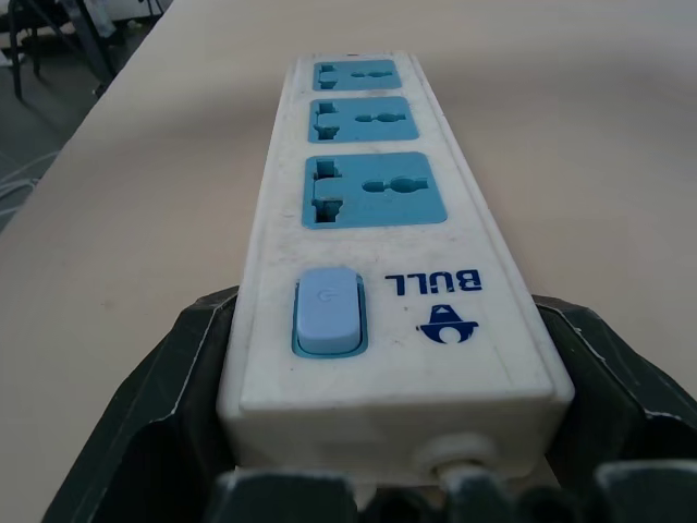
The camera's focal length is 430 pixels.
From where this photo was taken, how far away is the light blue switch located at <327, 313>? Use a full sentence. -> The light blue switch located at <327, 313> lies at roughly 7.1 cm from the camera.
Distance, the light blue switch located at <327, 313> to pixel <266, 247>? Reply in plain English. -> Straight-line distance, the light blue switch located at <327, 313> to pixel <266, 247>: 2.5 cm.
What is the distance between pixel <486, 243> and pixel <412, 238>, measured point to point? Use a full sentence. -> Between pixel <486, 243> and pixel <412, 238>, the distance is 1.5 cm.
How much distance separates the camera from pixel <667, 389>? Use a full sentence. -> By my estimate, pixel <667, 389> is 5.8 cm from the camera.
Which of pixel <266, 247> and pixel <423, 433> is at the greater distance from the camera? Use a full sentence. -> Between pixel <266, 247> and pixel <423, 433>, the greater distance from the camera belongs to pixel <266, 247>.
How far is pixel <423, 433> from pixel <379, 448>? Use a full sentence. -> The distance separating pixel <423, 433> and pixel <379, 448> is roughly 0.8 cm.
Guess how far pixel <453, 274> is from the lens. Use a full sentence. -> The estimated depth of pixel <453, 274> from the camera is 8.0 cm.
